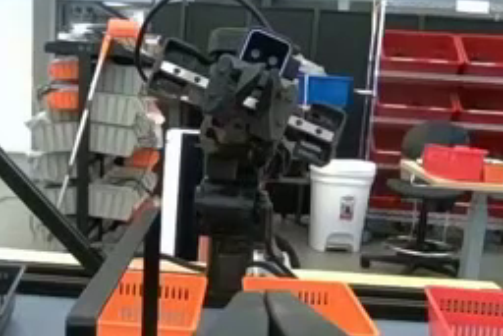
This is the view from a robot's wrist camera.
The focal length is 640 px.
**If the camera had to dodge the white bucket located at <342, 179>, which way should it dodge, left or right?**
left

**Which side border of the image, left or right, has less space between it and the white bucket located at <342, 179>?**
right

